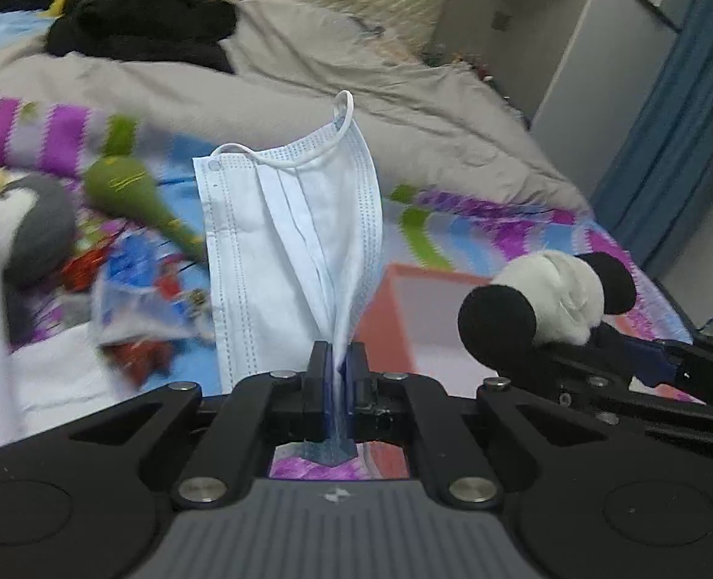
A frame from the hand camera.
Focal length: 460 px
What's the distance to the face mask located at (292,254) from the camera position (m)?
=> around 0.168 m
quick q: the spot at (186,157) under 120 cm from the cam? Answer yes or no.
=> yes
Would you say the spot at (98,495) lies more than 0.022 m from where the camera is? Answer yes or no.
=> yes
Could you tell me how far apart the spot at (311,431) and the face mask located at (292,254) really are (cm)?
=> around 8.5 cm
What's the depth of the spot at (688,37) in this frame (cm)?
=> around 163.9 cm
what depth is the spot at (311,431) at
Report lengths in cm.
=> around 9.6 cm
